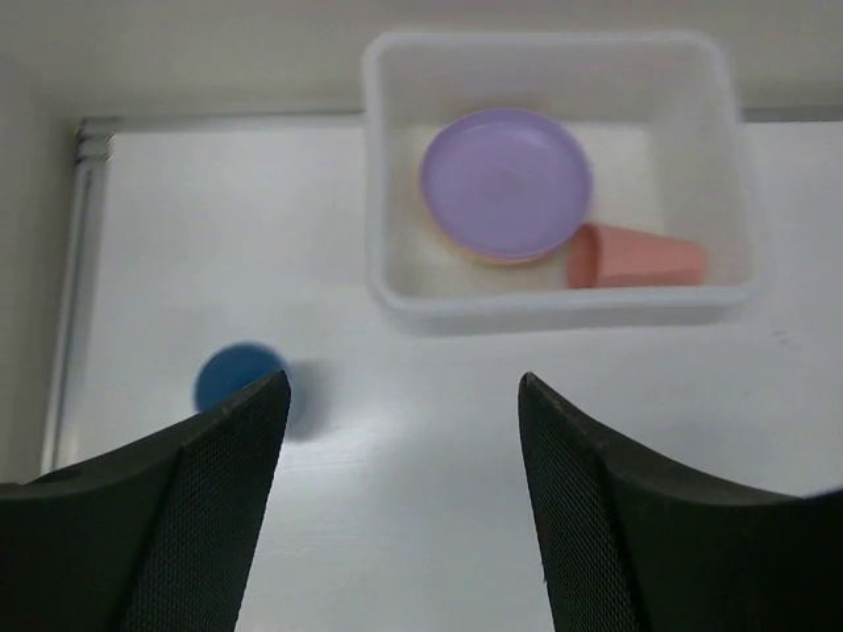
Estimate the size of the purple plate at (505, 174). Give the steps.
Actual size ≈ 19.5 cm
Opposite edges: (422, 184), (592, 184)
Size in pixels = 592 - 422 = 170 px
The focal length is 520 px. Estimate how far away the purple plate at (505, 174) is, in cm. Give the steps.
Distance = focal length * actual size / size in pixels = 520 * 19.5 / 170 = 59.6 cm
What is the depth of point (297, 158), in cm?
63.7
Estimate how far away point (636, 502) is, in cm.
6.5
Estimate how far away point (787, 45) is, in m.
0.59
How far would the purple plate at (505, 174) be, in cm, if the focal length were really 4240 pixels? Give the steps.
Distance = focal length * actual size / size in pixels = 4240 * 19.5 / 170 = 486.4 cm
